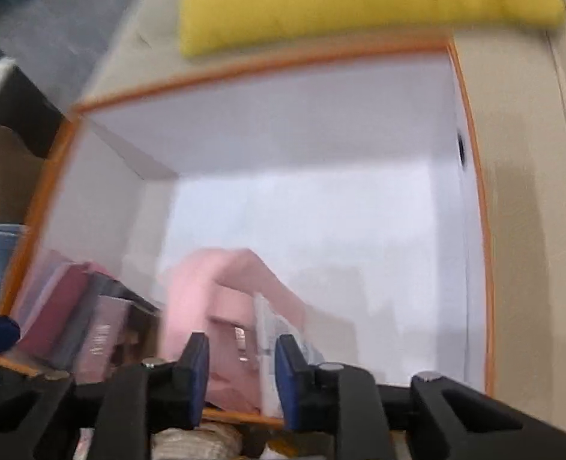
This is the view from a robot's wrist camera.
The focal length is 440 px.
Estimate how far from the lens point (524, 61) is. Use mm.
384
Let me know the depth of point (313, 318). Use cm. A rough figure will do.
31
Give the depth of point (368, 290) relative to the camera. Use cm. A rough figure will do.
31
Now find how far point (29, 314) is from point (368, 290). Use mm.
234
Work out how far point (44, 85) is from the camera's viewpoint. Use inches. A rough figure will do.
59
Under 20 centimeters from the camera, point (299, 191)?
no
